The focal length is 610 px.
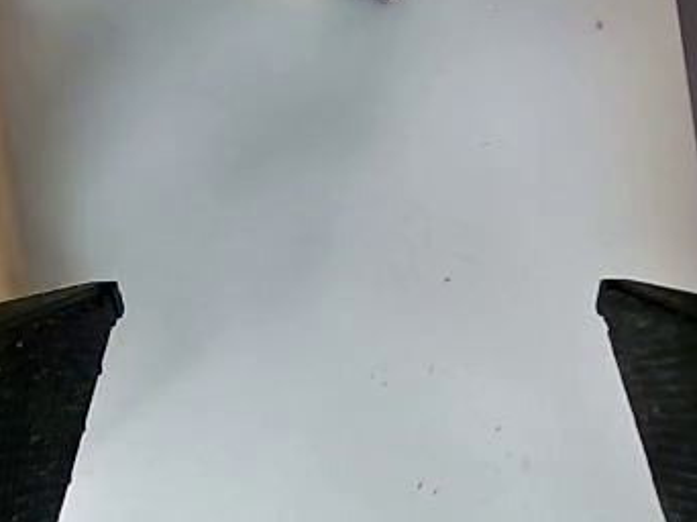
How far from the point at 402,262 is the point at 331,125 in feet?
0.186

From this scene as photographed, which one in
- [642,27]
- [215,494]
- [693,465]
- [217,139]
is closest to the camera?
[693,465]

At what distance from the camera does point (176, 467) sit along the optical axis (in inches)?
5.46

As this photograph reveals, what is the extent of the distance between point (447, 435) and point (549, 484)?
29 millimetres

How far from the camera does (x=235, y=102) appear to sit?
20.5cm

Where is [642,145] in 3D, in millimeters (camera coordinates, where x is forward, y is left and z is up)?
(246, -116, 46)

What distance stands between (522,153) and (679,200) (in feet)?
0.207

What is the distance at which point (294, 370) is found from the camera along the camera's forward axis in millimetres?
159

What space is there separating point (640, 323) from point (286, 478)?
89 millimetres

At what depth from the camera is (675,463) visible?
0.080 metres

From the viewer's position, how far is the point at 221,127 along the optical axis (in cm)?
19.7

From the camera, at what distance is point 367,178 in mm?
202

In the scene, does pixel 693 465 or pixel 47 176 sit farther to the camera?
pixel 47 176

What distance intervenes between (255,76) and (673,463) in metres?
0.177

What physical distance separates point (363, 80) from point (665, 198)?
0.395 ft

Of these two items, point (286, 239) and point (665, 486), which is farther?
point (286, 239)

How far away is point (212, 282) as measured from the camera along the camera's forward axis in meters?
0.167

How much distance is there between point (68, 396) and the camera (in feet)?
0.273

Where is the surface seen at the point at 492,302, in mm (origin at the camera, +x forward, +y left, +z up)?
(187, -43, -13)

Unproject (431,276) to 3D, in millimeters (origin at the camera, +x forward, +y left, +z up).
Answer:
(187, -25, -5)

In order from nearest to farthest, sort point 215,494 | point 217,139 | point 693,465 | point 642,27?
point 693,465
point 215,494
point 217,139
point 642,27

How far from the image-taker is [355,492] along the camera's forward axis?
14.6cm

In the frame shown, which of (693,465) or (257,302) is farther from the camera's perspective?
(257,302)
